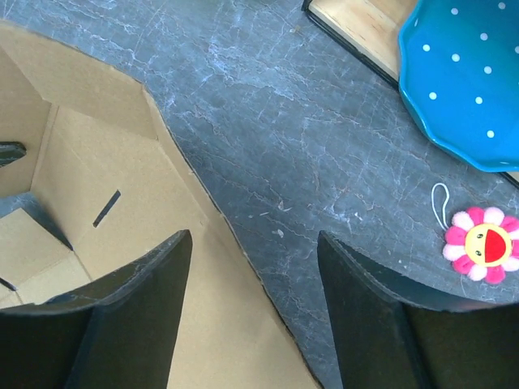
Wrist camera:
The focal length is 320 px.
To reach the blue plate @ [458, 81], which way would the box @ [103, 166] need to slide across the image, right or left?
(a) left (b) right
b
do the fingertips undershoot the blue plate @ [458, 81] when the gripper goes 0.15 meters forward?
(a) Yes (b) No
a
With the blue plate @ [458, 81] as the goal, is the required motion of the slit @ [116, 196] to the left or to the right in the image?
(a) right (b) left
a
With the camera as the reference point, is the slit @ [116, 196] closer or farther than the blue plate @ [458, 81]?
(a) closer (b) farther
a
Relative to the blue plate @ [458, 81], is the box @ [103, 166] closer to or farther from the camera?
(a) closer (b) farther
a
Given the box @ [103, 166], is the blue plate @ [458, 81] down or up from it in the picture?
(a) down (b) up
b
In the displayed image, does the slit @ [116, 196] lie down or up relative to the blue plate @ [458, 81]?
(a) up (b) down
b
